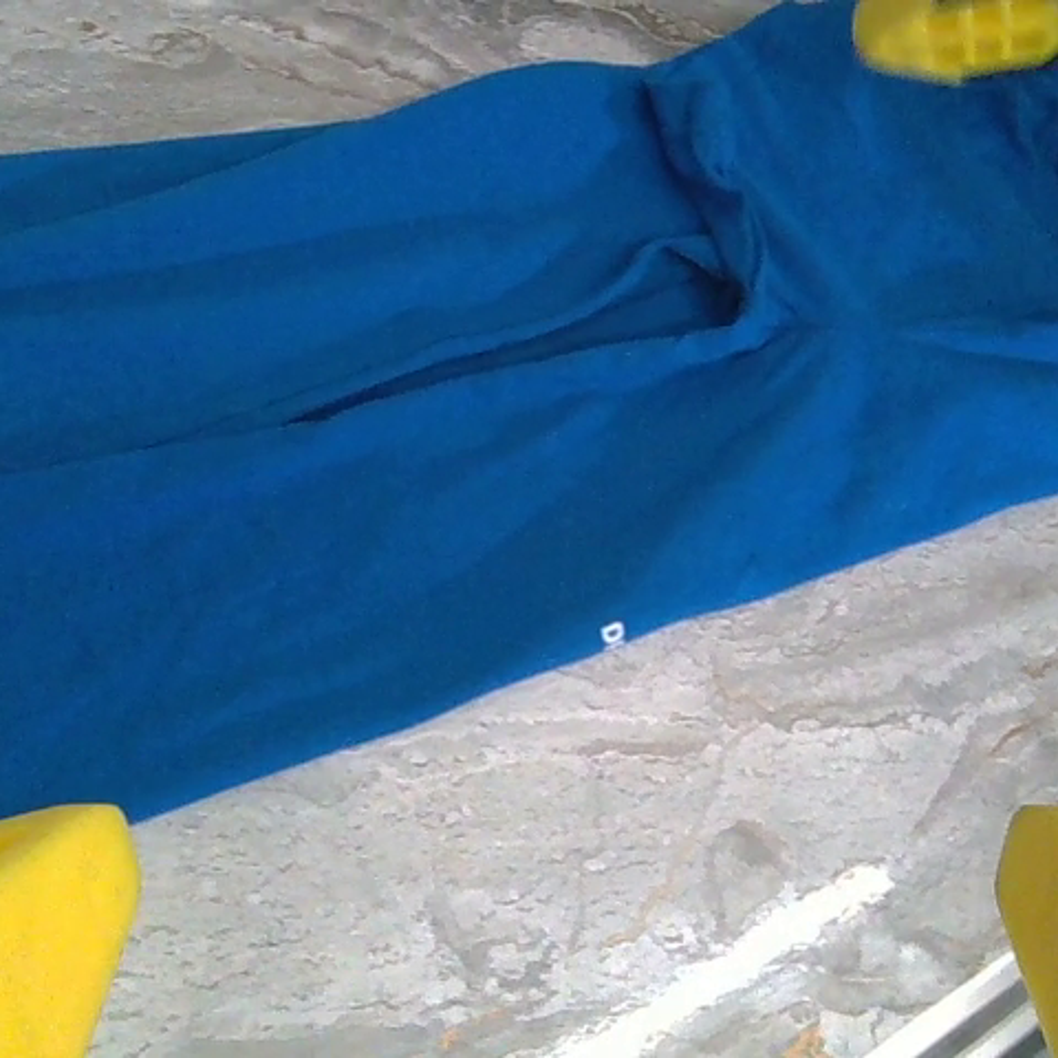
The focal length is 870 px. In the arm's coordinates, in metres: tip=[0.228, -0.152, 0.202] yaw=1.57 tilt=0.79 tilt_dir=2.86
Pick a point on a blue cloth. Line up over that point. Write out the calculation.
Blue cloth: at (261, 446)
Going straight down, the gripper lands at: (403, 824)
Gap right in the image ≈ -0.052 m
Gap up in the image ≈ 0.116 m
Image right, in the arm's axes = (cos(yaw), sin(yaw)) = (cos(1.57), sin(1.57)) = (0.001, 1.000)
Image up, in the arm's axes = (-sin(yaw), cos(yaw)) = (-1.000, 0.001)
Move = gap right * image right + gap up * image up = -0.052 * (0.001, 1.000) + 0.116 * (-1.000, 0.001) = (-0.116, -0.052) m
New position = tip + move = (0.228, -0.152) + (-0.116, -0.052) = (0.112, -0.204) m
Distance to move = sqrt((-0.116)^2 + (-0.052)^2) = 0.127 m
Already lined up (within 0.02 m)? 0.127 >= 0.02, so no
